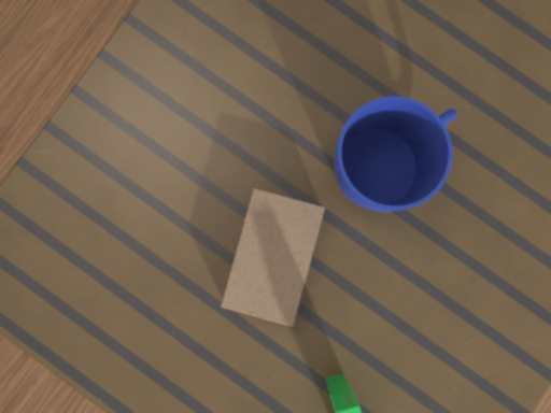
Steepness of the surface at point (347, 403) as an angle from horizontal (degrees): 89
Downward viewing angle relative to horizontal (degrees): 86
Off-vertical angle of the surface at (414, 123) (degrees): 3
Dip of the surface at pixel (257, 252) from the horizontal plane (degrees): 0
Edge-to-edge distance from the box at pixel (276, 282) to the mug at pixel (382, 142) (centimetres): 2
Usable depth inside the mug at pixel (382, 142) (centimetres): 10
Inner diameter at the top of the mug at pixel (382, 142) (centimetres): 9
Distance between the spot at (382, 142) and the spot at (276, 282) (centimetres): 18
